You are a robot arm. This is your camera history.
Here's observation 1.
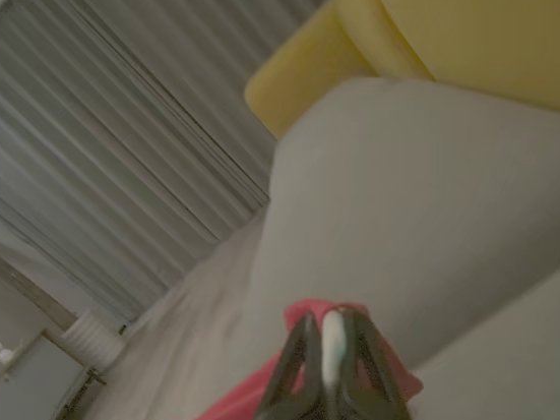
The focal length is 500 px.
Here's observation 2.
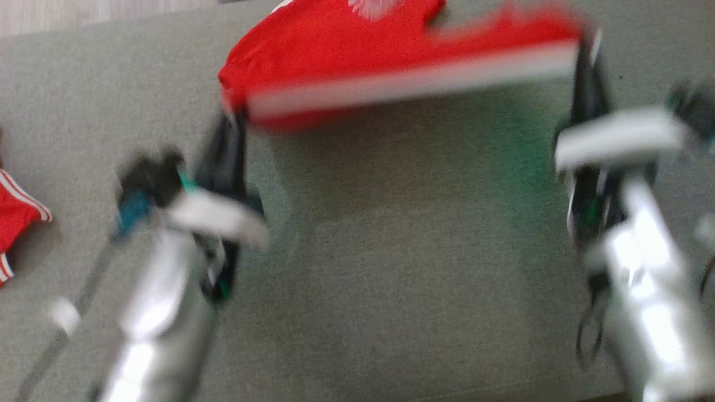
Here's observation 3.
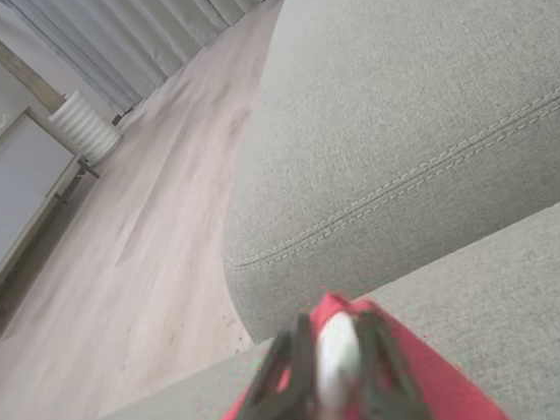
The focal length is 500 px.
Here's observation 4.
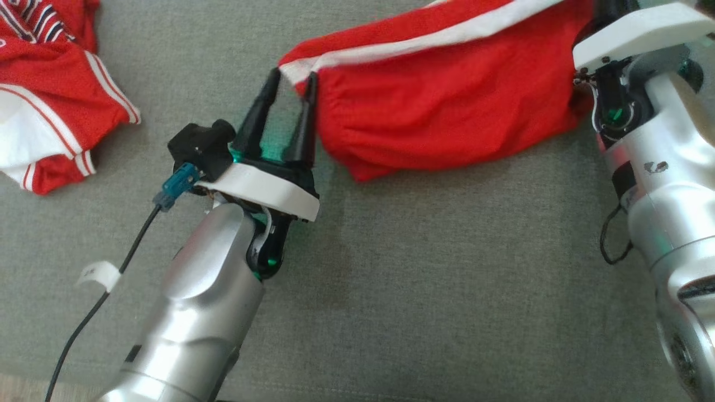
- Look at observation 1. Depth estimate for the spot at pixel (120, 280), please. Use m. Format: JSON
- {"answer_m": 4.04}
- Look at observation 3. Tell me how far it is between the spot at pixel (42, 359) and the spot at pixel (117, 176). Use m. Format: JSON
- {"answer_m": 1.27}
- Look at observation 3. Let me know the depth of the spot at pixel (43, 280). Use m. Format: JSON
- {"answer_m": 2.27}
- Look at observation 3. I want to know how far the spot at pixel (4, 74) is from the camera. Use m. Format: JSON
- {"answer_m": 3.23}
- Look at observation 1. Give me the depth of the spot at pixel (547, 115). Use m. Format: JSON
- {"answer_m": 0.58}
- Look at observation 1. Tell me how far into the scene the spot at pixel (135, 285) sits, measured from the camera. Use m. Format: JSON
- {"answer_m": 4.05}
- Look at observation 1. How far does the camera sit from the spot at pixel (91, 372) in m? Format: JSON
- {"answer_m": 3.04}
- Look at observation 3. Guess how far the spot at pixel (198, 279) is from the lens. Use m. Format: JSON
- {"answer_m": 1.25}
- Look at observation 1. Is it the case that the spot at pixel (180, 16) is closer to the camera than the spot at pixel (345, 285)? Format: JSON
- {"answer": false}
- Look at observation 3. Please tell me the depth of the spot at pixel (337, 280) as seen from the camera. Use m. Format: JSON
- {"answer_m": 0.35}
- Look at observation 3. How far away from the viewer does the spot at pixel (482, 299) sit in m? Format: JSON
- {"answer_m": 0.16}
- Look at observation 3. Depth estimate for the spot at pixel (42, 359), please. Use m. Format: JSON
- {"answer_m": 1.60}
